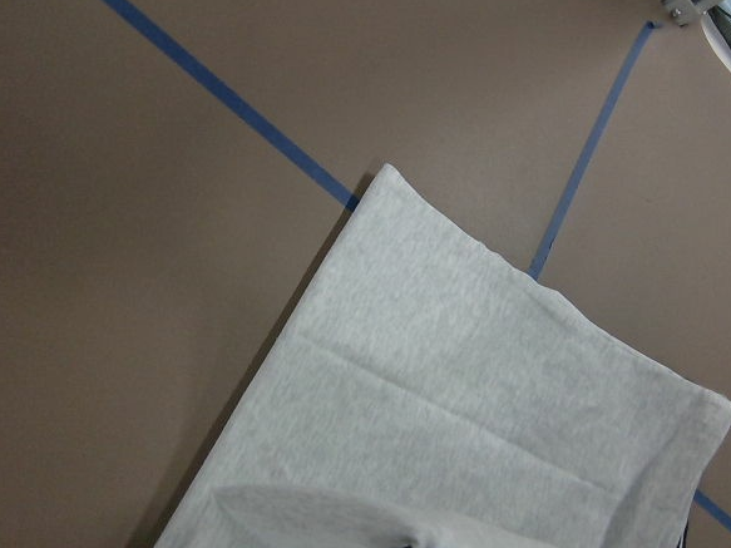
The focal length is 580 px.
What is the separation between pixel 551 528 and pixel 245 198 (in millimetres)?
287

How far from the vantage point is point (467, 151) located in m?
0.41

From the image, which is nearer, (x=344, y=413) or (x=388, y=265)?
(x=344, y=413)

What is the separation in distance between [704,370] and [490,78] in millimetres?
300

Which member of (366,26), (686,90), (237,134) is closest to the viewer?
(237,134)

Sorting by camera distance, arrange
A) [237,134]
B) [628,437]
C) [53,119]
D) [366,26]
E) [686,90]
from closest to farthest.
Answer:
[53,119]
[237,134]
[366,26]
[628,437]
[686,90]

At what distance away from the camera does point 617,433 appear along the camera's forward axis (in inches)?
16.66

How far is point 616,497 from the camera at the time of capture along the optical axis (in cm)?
41.1

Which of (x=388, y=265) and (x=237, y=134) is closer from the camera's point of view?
(x=237, y=134)

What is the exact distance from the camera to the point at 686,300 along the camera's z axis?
0.49 metres

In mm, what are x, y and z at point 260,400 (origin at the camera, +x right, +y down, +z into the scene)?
(-56, 67, 310)

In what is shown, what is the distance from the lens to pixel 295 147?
0.35m

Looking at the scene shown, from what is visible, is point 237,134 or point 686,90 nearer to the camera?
point 237,134

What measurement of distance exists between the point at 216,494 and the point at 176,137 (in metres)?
0.19

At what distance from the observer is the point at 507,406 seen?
38.4 centimetres

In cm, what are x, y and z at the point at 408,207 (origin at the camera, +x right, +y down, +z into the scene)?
(2.7, -4.3, 37.3)

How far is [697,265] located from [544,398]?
215mm

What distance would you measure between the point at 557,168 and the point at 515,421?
0.19 m

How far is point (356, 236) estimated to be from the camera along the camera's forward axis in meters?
0.35

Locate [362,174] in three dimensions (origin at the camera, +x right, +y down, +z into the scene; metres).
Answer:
(-0.002, -0.062, 0.366)

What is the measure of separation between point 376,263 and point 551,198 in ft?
0.53

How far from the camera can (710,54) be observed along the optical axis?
0.57 m

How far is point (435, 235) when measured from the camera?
0.38 metres
